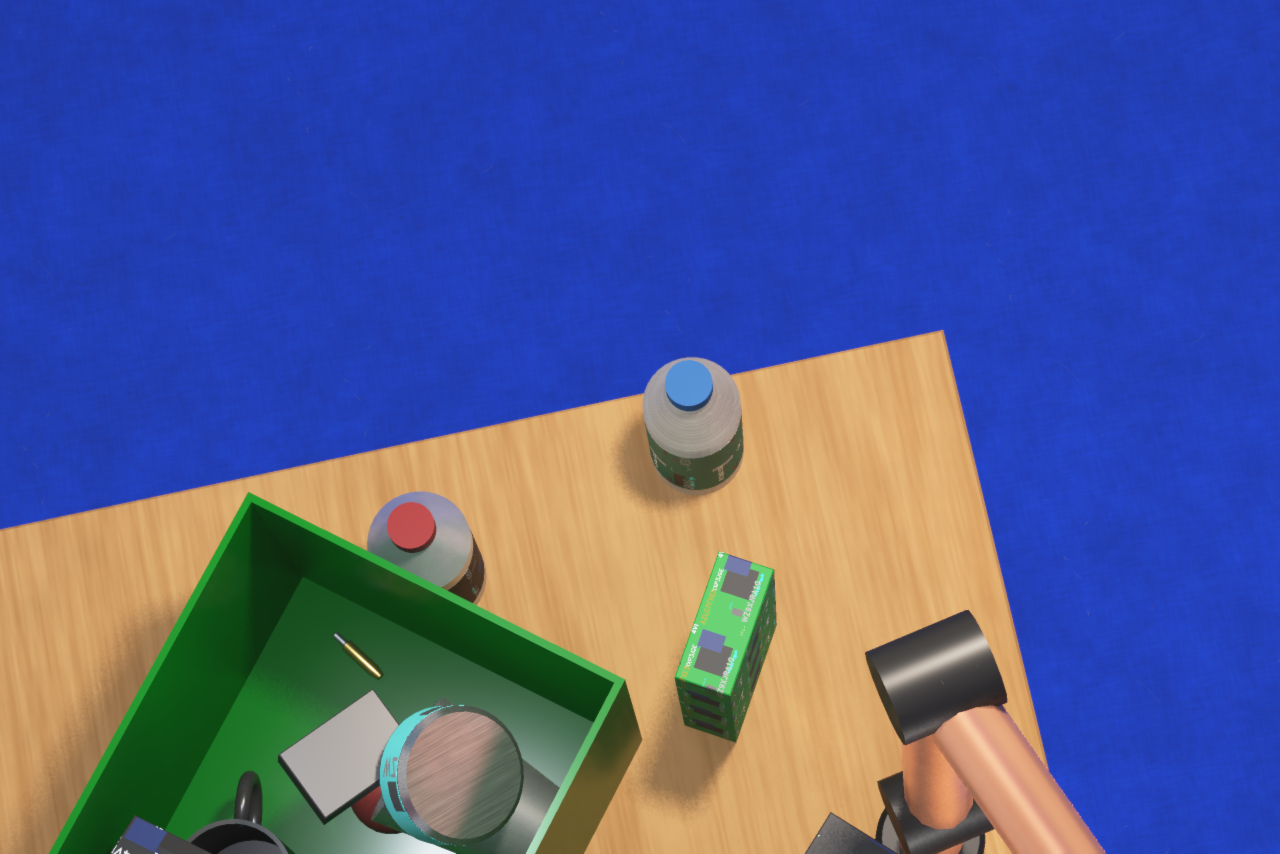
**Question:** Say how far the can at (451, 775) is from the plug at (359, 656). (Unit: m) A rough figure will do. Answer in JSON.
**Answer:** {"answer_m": 0.2}

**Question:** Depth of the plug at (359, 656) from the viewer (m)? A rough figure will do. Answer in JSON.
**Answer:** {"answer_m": 2.2}

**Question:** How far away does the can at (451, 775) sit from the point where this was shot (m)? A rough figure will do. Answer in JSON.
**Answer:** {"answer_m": 2.0}

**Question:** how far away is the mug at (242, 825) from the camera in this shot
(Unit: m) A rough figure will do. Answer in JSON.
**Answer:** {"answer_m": 2.2}

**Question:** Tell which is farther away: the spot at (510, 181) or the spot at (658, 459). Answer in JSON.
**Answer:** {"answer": "spot at (510, 181)"}

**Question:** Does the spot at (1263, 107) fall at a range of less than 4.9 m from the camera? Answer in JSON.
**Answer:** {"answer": true}

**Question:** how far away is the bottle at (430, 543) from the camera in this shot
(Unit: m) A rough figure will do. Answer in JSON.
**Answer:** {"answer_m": 2.1}

